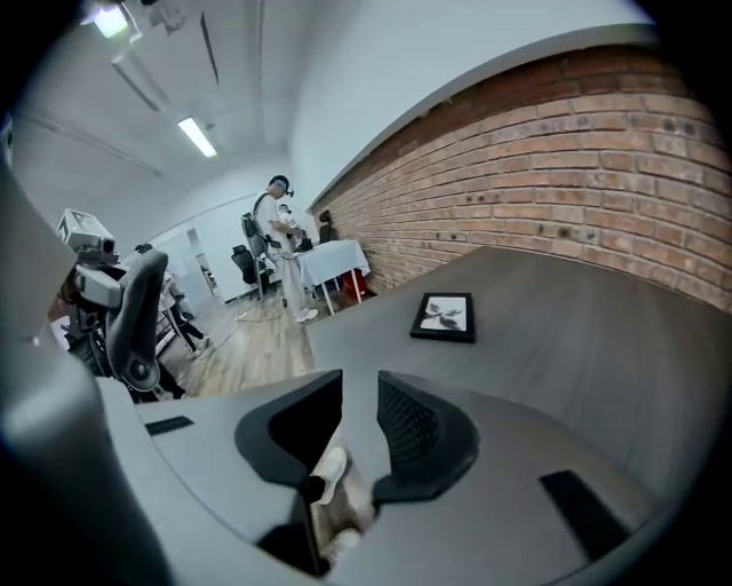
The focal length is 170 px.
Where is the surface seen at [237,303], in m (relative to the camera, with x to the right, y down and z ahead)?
(-2.912, 0.355, 3.469)

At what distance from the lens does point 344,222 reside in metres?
2.16

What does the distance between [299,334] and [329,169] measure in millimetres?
1815

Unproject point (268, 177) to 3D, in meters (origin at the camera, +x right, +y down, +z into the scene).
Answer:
(-2.106, -2.436, 3.156)

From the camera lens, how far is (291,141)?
2.52 metres

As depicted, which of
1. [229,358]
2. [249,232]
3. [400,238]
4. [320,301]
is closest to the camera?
[400,238]

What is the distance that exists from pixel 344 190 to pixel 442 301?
1.88 m

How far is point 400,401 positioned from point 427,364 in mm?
205

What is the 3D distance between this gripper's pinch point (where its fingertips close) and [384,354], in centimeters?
20.3

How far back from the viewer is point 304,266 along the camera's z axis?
1.60 m

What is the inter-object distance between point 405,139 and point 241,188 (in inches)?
151.47

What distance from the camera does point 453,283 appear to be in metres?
0.47

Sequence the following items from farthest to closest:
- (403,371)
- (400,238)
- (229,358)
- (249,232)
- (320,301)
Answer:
(320,301), (229,358), (249,232), (400,238), (403,371)

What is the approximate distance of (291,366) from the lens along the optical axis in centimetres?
139.4

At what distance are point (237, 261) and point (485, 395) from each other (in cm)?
441.6

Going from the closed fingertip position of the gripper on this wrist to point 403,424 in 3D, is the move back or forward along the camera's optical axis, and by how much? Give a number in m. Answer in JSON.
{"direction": "back", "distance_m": 0.036}

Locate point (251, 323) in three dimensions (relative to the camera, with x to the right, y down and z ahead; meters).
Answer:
(-1.762, 0.545, 2.405)

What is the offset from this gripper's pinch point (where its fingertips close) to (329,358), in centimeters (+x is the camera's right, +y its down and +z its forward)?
(-5.7, 8.1, 20.6)

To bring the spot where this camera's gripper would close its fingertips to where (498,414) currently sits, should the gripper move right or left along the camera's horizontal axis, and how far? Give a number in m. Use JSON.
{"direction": "right", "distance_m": 0.158}

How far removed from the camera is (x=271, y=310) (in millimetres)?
2667

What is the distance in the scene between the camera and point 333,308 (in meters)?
2.23

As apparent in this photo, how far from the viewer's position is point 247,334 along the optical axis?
2.11 metres

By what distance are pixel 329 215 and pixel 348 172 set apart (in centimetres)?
111.2

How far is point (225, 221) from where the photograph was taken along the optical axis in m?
3.07

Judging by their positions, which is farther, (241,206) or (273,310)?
(241,206)

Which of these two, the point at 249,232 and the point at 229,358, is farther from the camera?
the point at 229,358

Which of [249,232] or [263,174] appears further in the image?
[263,174]
